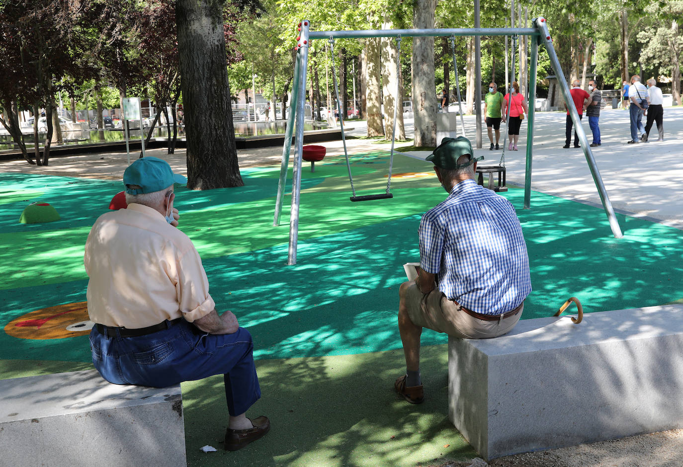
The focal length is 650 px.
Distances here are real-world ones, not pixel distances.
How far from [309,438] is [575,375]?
138cm

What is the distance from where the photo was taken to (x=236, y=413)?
3.32 m

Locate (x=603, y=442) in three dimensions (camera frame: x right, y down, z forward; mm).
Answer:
(1310, 1049, 3268)

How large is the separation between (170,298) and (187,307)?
9 cm

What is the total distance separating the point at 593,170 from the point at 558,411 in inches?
209

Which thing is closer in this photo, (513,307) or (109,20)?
(513,307)

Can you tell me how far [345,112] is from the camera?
6162cm

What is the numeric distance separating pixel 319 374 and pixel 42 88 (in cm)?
1943

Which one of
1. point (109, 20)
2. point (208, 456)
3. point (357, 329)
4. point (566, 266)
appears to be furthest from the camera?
point (109, 20)

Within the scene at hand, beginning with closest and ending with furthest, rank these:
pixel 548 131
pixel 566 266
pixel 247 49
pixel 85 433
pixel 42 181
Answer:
pixel 85 433 < pixel 566 266 < pixel 42 181 < pixel 548 131 < pixel 247 49

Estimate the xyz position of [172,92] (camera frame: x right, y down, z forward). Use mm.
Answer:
(-5977, -4977, 23047)

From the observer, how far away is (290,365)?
14.4 ft

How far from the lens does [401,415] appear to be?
12.0 feet

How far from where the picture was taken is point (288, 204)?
11516mm

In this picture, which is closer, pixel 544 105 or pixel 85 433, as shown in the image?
pixel 85 433

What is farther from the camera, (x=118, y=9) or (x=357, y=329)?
(x=118, y=9)

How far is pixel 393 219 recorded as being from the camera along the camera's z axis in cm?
942

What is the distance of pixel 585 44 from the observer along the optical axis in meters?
56.9

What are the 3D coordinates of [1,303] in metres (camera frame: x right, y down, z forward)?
(-3.19, 0.65, 6.12)

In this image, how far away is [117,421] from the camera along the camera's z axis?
2.78 m

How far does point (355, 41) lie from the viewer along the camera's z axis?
30000 millimetres

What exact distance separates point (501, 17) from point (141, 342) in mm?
18168

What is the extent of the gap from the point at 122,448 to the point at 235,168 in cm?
1159
